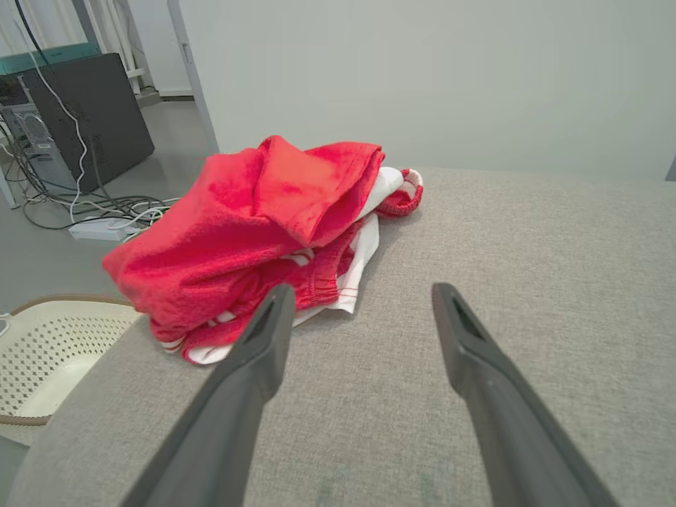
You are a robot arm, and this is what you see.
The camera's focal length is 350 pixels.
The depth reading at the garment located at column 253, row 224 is 20.2 centimeters.
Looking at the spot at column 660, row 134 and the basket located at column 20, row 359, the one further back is the basket located at column 20, row 359.
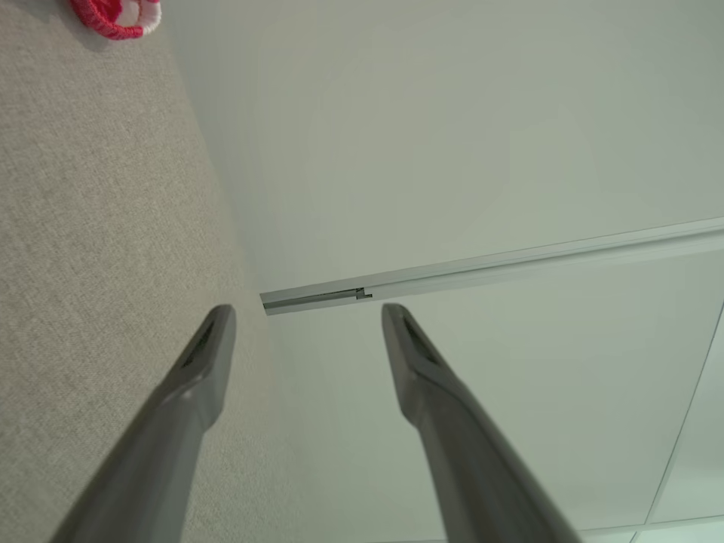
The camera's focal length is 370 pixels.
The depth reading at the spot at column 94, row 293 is 16.2 centimeters.
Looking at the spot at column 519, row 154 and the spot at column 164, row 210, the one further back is the spot at column 519, row 154.
